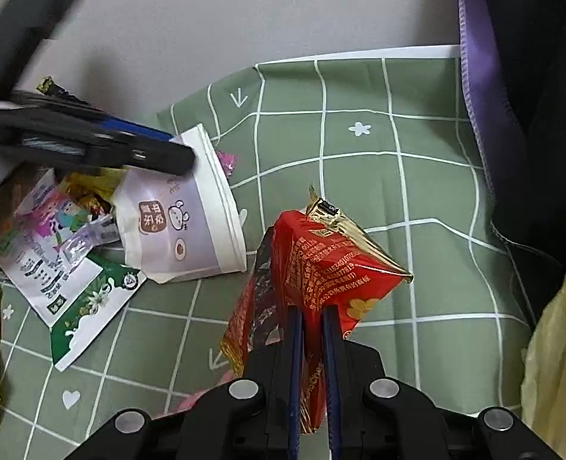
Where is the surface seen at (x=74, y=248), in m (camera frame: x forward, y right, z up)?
(0.229, -0.147, -0.013)

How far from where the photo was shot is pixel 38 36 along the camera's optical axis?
133 millimetres

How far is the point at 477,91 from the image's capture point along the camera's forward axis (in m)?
0.178

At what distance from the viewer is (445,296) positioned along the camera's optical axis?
16.4cm

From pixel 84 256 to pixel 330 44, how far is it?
23.2 centimetres

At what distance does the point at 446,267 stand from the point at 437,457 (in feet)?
0.423

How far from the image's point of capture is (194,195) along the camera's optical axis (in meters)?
0.217

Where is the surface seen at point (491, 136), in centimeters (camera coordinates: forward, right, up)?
(18.2, 11.9, 5.4)

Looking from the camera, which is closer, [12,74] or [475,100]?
[12,74]

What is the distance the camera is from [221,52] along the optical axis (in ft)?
0.871

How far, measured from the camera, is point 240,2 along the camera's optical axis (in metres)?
0.232

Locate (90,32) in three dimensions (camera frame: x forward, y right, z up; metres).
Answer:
(0.258, -0.173, 0.172)

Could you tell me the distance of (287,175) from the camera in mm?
226

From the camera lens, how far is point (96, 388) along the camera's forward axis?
0.192m

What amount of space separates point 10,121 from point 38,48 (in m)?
0.050

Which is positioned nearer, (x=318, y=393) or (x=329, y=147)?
(x=318, y=393)

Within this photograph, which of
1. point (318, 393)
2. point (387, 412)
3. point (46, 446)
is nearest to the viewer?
point (387, 412)

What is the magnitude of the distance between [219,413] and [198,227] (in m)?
0.160

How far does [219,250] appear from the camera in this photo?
0.223m

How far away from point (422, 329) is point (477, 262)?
0.048 m

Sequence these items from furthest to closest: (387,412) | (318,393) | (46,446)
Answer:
(46,446) > (318,393) > (387,412)

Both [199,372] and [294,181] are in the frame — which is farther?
[294,181]

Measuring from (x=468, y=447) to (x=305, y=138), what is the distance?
0.662 ft
